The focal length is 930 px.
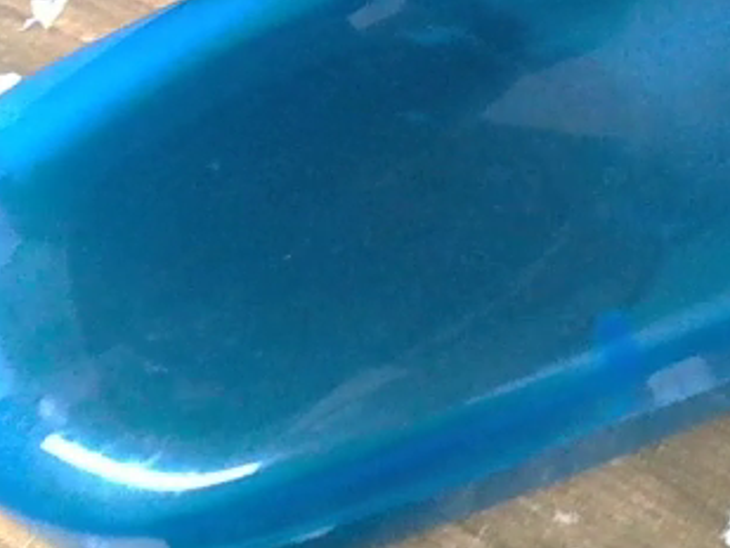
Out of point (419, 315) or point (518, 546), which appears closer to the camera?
point (419, 315)

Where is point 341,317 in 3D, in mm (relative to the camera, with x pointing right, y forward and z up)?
(-2, 79, -4)

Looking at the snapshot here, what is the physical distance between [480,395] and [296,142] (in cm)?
2.9

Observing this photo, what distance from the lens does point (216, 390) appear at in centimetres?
7.9

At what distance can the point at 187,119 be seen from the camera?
0.288 ft

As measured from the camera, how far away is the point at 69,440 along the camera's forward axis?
79 mm

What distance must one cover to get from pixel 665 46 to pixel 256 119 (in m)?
0.04

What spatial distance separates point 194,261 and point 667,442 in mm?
57

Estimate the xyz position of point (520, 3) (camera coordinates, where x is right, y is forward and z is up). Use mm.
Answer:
(14, 87, 25)

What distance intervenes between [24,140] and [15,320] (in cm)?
1.8

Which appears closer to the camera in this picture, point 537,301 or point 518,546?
point 537,301

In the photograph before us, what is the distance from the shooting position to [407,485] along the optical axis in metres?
0.08

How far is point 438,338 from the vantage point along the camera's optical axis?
7.7 cm

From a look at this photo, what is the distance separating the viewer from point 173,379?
80 millimetres

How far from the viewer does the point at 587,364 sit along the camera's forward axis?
0.246ft

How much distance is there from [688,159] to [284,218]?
1.38 inches

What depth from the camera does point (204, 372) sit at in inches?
3.14

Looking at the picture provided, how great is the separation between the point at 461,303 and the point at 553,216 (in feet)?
0.04

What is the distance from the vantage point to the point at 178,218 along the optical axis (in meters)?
0.09

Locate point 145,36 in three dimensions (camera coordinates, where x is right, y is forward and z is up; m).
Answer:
(-0.022, 0.092, 0.023)
